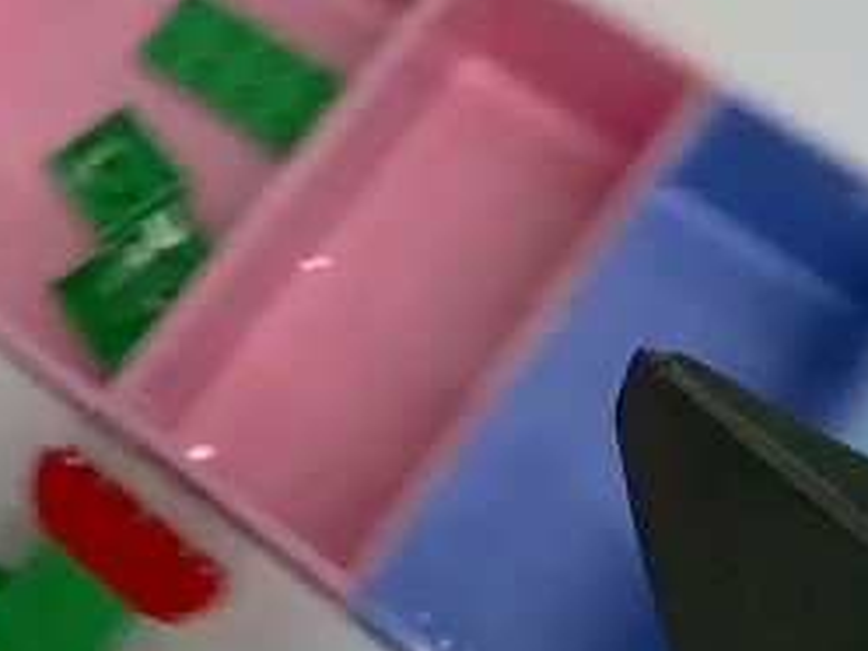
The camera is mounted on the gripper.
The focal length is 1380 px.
* **the small green brick near 113,173 width (real):** 3.0 centimetres
